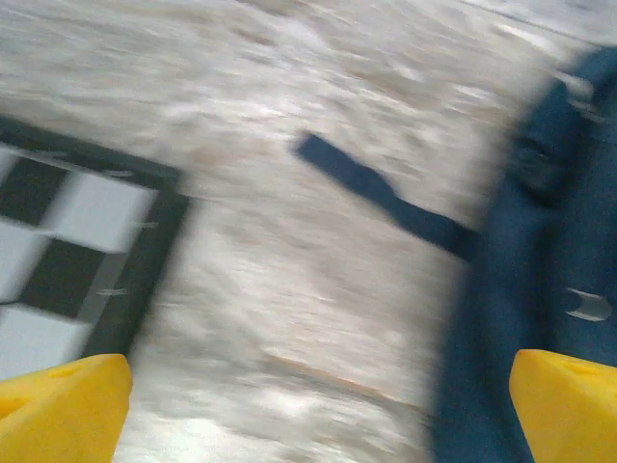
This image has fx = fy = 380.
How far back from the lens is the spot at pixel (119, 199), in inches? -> 8.5 in
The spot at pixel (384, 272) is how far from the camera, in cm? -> 26.9 cm
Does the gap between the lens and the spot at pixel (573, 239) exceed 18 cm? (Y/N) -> Y
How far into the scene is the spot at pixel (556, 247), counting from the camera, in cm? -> 25.2 cm
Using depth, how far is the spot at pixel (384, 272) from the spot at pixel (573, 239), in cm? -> 12.5 cm
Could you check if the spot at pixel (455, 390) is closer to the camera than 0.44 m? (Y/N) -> Y
